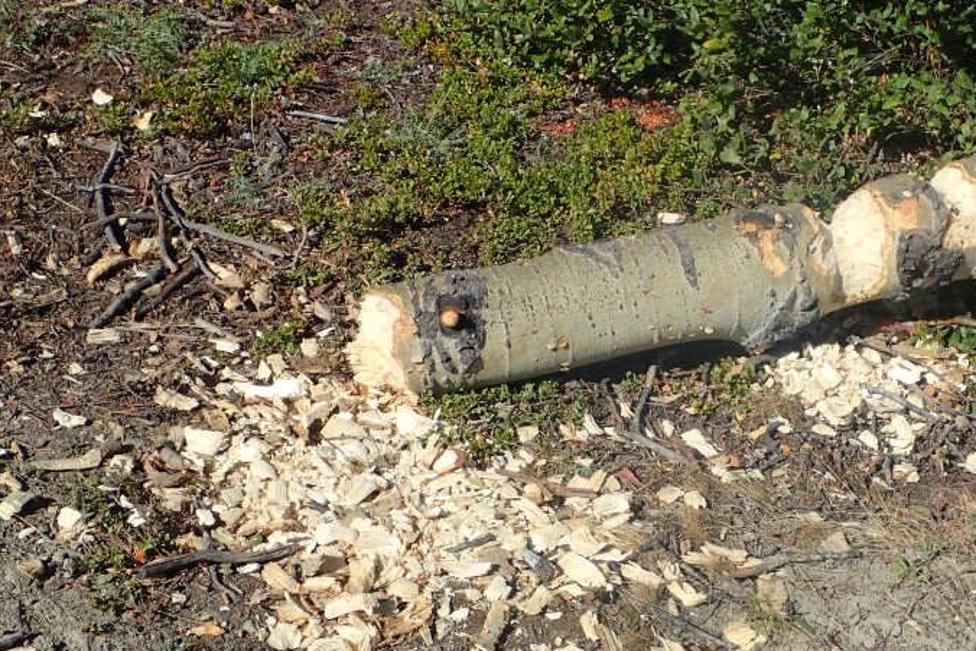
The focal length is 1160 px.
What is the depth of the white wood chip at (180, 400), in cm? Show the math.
Edges: (155, 394), (198, 407)
Physical size ~ 16.0 cm
Size in the image = sqrt((198 - 155)**2 + (407 - 394)**2) = 45 px
Distance from the camera = focal length * physical size / size in the image = 1160 * 16.0 / 45 = 412.4 cm
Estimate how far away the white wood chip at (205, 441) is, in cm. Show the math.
Edges: (183, 435), (227, 442)
Physical size ~ 15.1 cm
Size in the image = sqrt((227 - 183)**2 + (442 - 435)**2) = 45 px
Distance from the camera = focal length * physical size / size in the image = 1160 * 15.1 / 45 = 389.2 cm
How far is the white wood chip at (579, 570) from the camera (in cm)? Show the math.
Edges: (558, 558), (607, 584)
Physical size ~ 17.7 cm
Size in the image = sqrt((607 - 558)**2 + (584 - 558)**2) = 55 px
Distance from the camera = focal length * physical size / size in the image = 1160 * 17.7 / 55 = 373.3 cm
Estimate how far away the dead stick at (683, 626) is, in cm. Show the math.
Edges: (645, 606), (733, 648)
Physical size ~ 30.5 cm
Size in the image = sqrt((733 - 645)**2 + (648 - 606)**2) = 98 px
Distance from the camera = focal length * physical size / size in the image = 1160 * 30.5 / 98 = 361.0 cm
